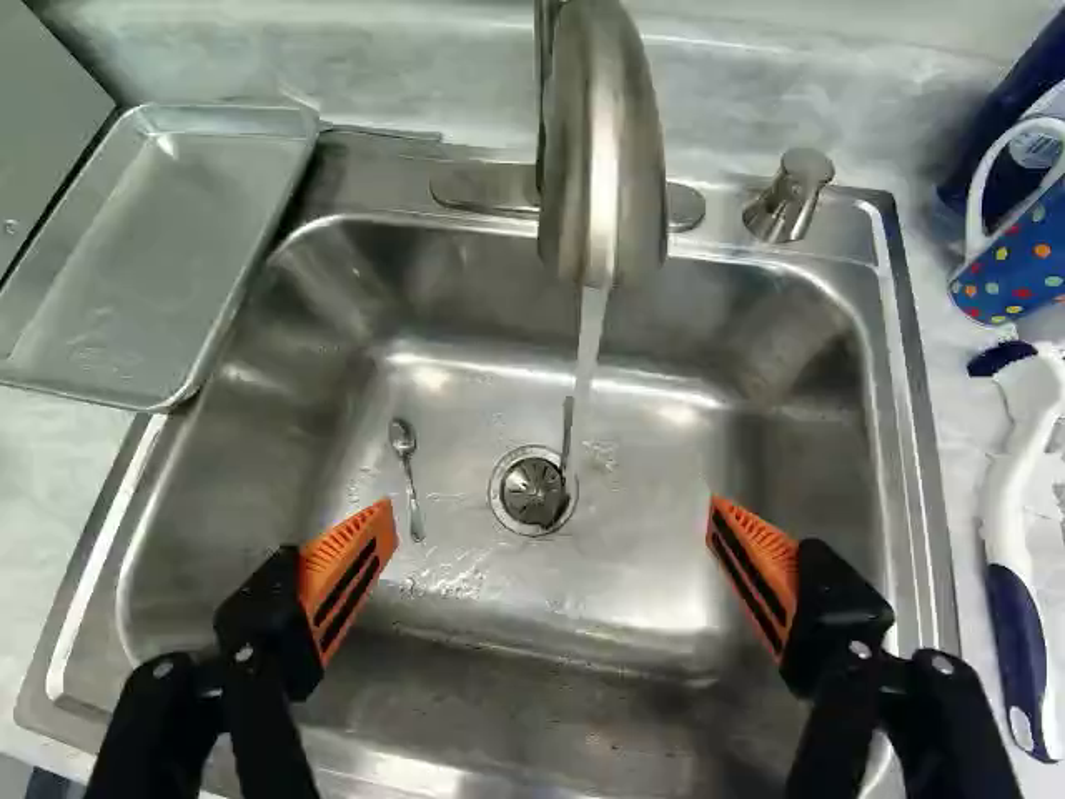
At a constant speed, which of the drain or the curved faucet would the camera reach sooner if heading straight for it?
the curved faucet
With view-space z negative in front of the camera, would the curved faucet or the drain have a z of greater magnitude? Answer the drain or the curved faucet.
the drain
